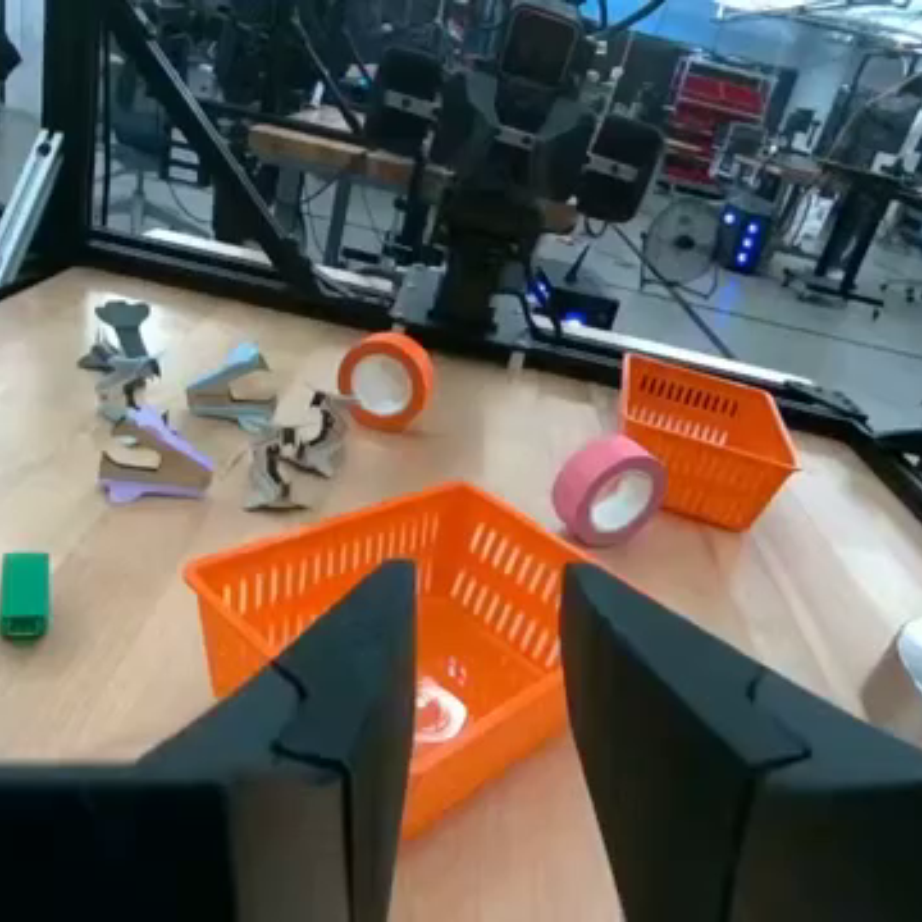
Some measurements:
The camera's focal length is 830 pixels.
Sideways adjustment for the pink tape roll (cm)? Return JSON. Positive means left.
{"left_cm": -9.4}
What is the forward (approach-axis) distance from the jaw tips to the pink tape roll (cm)? Return JSON.
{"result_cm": 32.1}
Forward gap along the tool axis between gripper tips and the orange basket at <487, 554> (cm)? Return JSON.
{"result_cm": 24.3}
